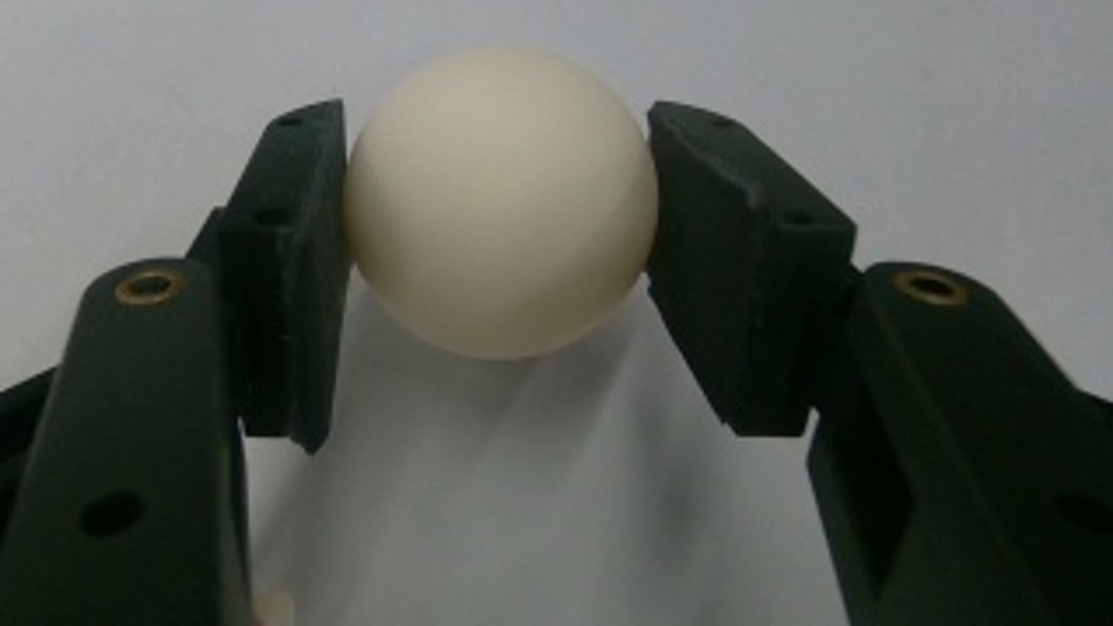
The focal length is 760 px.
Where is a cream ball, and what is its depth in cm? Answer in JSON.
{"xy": [502, 197], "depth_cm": 7.6}
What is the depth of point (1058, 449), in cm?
5.3
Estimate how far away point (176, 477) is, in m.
0.052
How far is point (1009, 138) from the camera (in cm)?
14.8
